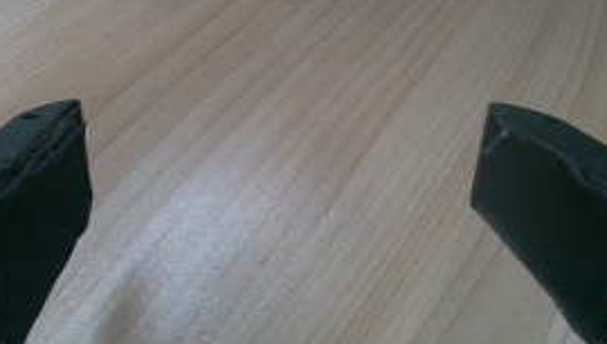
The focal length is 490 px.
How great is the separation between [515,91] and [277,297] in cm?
11.6

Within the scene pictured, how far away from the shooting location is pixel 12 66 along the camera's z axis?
15.4 centimetres

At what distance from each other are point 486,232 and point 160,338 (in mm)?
98

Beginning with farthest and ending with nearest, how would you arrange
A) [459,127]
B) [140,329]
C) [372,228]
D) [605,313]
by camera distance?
[459,127], [372,228], [140,329], [605,313]

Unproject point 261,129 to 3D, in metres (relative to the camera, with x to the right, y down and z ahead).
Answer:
(-0.014, -0.014, 0.158)

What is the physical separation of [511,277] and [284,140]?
0.253ft

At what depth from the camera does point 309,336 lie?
131mm

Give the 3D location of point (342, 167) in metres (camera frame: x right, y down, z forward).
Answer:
(0.012, -0.002, 0.157)

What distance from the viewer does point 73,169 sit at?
0.091m

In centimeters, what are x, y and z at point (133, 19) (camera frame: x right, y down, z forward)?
(-6.3, -5.7, 17.2)

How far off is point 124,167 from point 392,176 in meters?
0.083

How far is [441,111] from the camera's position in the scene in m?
0.174

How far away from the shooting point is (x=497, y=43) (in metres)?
0.195

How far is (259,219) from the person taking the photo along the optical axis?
143 millimetres

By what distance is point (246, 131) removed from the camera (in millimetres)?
157

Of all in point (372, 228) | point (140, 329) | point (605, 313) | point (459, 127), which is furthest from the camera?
point (459, 127)

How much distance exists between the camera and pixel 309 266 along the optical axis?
0.140m

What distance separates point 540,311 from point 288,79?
0.103m

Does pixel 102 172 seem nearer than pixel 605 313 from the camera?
No

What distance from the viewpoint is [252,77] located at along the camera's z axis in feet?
0.551

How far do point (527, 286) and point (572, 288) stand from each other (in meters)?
0.070

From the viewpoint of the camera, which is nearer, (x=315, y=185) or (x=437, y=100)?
(x=315, y=185)
